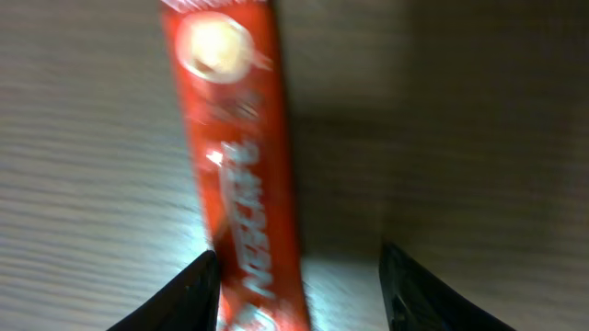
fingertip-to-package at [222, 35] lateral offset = left by 1.9 centimeters
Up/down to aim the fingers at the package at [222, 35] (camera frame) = up
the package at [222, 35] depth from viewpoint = 8.0 centimeters
